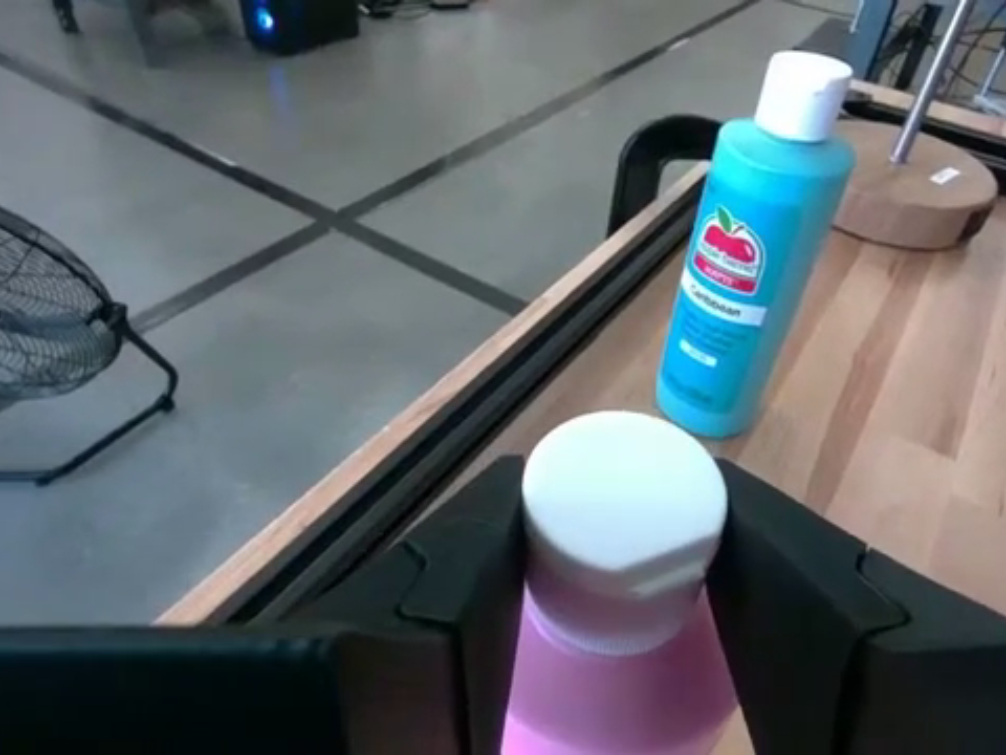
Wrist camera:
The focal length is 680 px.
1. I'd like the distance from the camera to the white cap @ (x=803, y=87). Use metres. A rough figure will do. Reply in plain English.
Looking through the camera, the white cap @ (x=803, y=87) is about 0.22 m away.
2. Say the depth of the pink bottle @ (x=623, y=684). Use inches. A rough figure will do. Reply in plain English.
The pink bottle @ (x=623, y=684) is at a depth of 4 in.
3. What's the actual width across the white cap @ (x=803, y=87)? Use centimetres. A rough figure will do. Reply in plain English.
The width of the white cap @ (x=803, y=87) is 3 cm.
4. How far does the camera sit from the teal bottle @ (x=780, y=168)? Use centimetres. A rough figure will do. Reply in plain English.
The teal bottle @ (x=780, y=168) has a depth from the camera of 23 cm.
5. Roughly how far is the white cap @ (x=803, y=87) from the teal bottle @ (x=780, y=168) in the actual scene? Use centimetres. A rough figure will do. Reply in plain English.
The distance from the white cap @ (x=803, y=87) to the teal bottle @ (x=780, y=168) is 3 cm.
